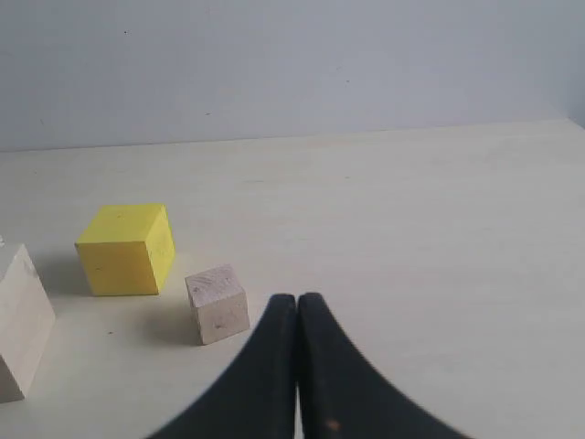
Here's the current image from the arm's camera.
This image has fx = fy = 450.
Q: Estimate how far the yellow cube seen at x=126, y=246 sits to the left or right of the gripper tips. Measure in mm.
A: left 135 millimeters
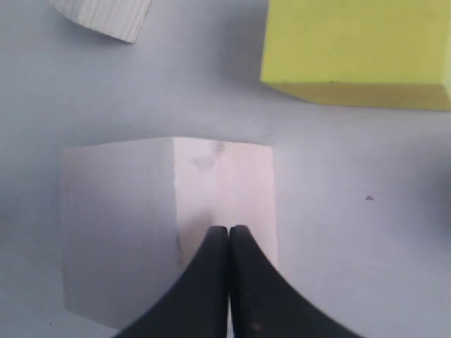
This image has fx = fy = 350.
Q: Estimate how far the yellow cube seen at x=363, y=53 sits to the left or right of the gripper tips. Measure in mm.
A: right 41 millimeters
